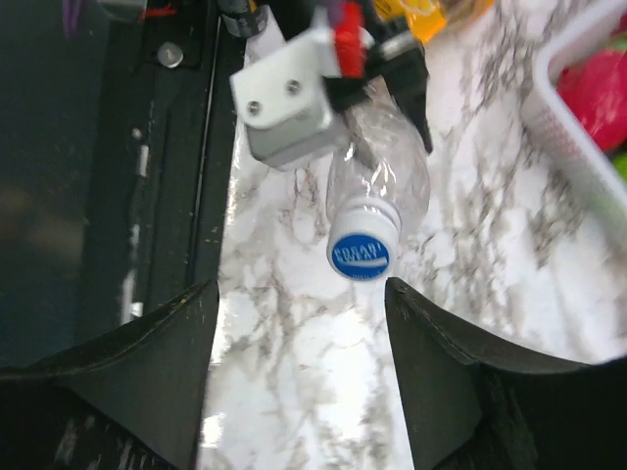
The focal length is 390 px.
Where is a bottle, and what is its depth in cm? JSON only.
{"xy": [377, 190], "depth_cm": 18.0}
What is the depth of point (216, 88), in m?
0.461
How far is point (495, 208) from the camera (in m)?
0.458
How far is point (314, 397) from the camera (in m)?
0.443
